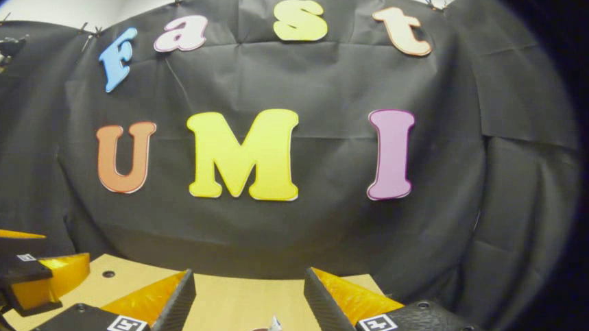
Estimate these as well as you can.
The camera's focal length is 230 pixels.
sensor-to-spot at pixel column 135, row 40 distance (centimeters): 64.9
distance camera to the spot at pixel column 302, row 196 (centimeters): 66.1
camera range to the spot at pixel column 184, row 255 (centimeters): 64.9
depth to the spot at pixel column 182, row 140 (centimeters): 66.9
